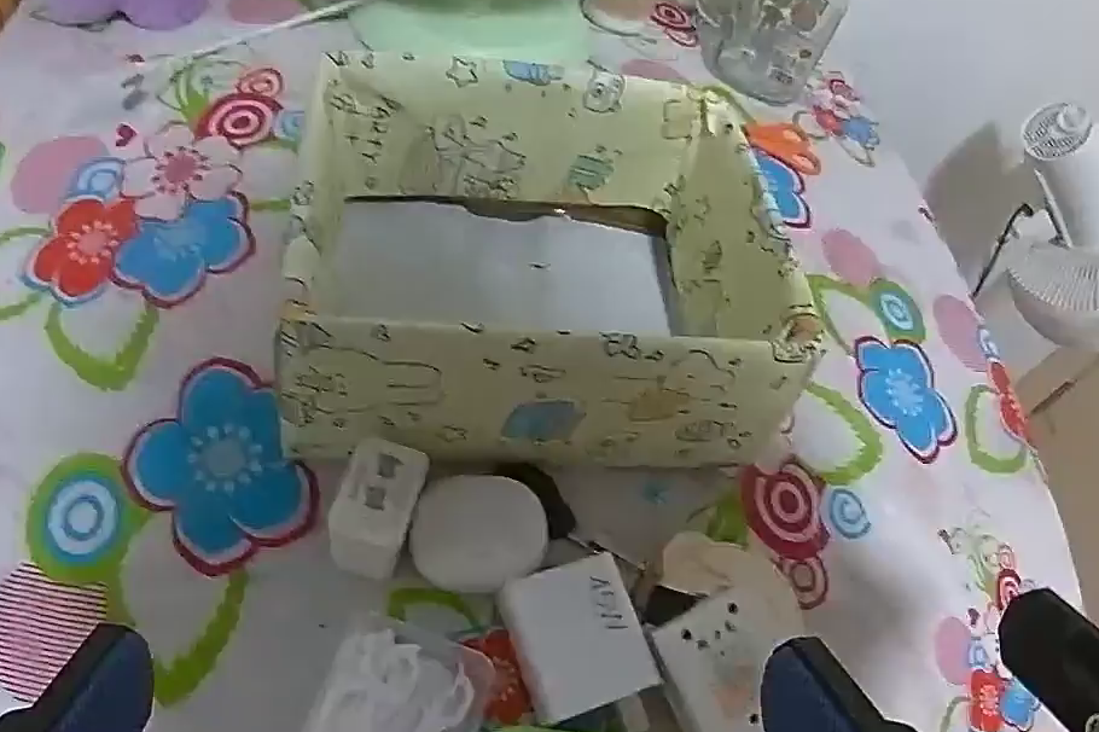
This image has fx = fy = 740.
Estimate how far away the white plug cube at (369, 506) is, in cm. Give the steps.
Physical size ≈ 2.7 cm
Endpoints: (337, 495), (409, 520)
Size in the image = √((409 − 337)² + (520 − 495)²) = 76 px
Distance from the camera = focal length × physical size / size in the image = 740 × 2.7 / 76 = 26.3 cm
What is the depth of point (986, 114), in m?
0.668
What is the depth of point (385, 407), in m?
0.263
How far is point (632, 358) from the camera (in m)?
0.240
